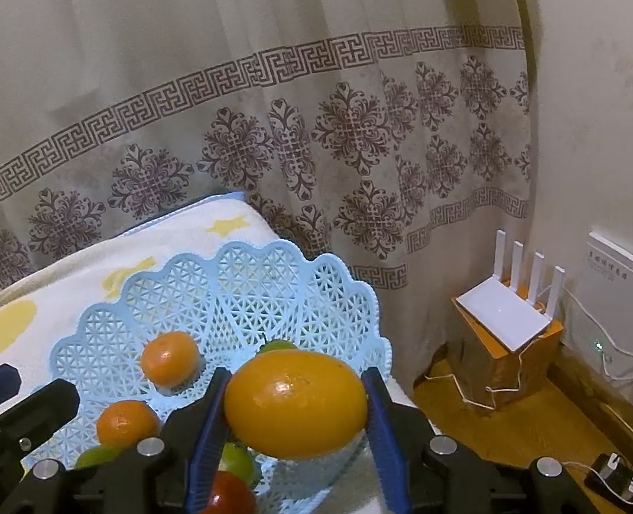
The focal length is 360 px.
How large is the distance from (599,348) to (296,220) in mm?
775

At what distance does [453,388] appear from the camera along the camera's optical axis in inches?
37.54

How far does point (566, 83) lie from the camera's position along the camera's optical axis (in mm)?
552

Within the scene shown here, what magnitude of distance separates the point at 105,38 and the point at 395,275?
629mm

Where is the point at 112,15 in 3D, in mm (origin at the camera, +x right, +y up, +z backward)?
(-284, 359, -378)

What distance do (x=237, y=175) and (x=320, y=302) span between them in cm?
41.3

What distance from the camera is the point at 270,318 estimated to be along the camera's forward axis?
24.7cm

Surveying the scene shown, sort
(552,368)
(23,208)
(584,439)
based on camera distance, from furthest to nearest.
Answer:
(552,368) > (584,439) > (23,208)

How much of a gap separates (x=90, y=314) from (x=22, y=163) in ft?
1.25

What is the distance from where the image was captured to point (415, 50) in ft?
1.97

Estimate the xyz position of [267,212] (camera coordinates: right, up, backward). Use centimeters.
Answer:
(-8.3, 7.6, -61.2)

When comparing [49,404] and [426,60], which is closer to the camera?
[49,404]

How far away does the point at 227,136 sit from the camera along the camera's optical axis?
54.4 cm

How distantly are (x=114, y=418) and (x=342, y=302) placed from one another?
148 millimetres

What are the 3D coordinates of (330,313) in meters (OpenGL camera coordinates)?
(0.008, -0.034, -0.216)

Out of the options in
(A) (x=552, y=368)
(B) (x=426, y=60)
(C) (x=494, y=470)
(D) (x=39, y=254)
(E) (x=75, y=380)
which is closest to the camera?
(C) (x=494, y=470)

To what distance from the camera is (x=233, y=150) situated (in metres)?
0.56

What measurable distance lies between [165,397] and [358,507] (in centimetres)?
14.6

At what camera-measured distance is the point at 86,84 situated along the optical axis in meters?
0.41

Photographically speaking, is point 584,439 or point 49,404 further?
point 584,439

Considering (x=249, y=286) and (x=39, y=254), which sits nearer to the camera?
(x=249, y=286)

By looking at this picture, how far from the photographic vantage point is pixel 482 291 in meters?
0.88

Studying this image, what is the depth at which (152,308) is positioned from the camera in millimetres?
251
